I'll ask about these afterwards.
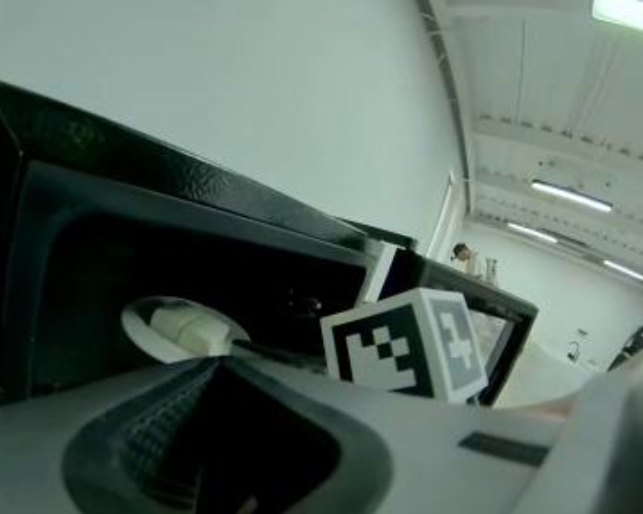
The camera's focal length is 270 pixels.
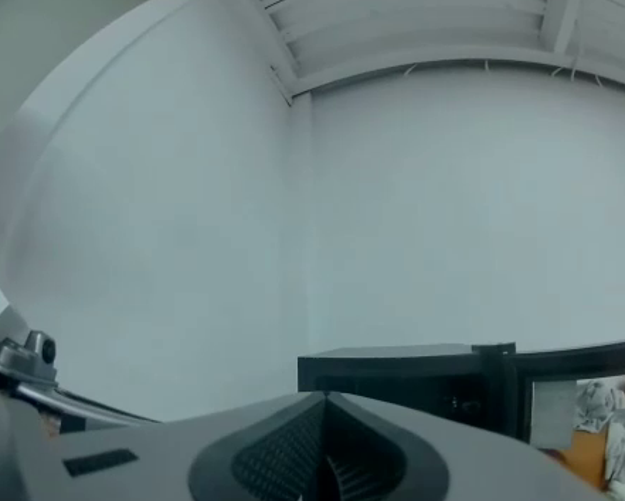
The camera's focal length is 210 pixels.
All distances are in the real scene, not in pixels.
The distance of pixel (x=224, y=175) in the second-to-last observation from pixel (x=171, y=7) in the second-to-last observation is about 60 cm.
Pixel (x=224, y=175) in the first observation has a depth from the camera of 12 cm.
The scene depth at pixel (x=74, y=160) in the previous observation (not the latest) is 6 cm.
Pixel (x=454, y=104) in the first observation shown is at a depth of 258 cm.
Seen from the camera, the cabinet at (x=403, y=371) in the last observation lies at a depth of 30 cm.
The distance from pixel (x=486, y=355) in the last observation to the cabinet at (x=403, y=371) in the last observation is 14 cm.
